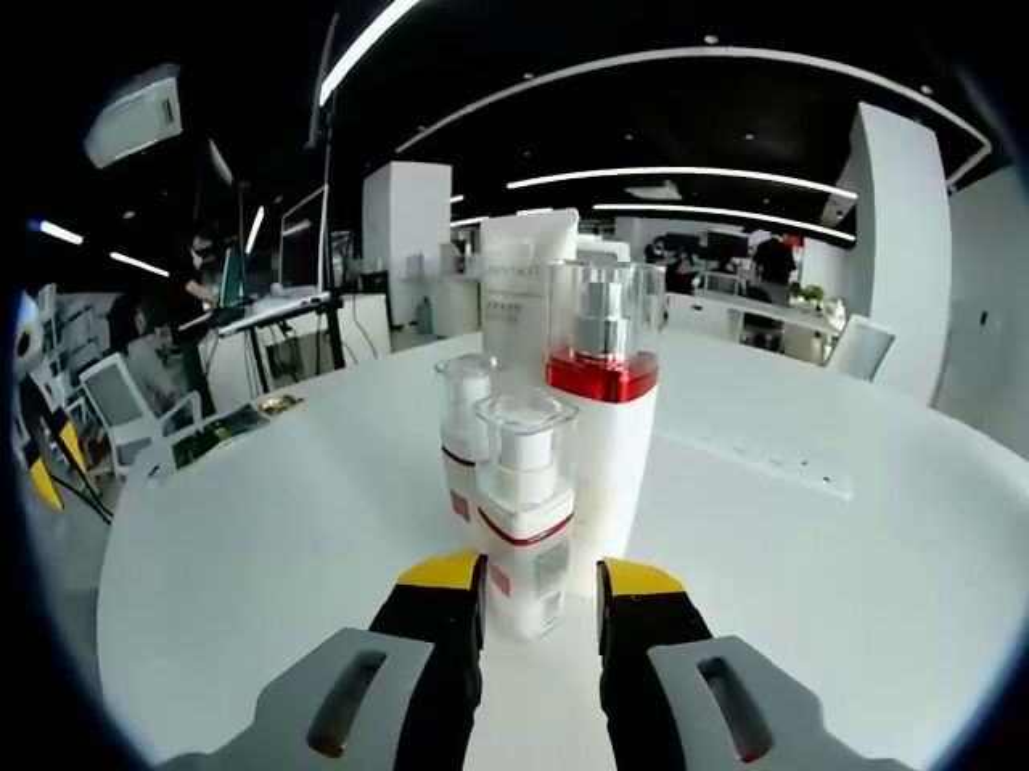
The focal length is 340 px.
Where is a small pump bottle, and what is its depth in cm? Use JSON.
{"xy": [524, 516], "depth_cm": 9.8}
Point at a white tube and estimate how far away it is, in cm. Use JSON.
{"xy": [528, 280], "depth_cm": 13.4}
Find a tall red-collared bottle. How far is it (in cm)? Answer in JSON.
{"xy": [598, 434], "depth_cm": 11.4}
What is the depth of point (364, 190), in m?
3.88
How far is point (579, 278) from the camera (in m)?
0.12
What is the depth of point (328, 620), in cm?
13.1
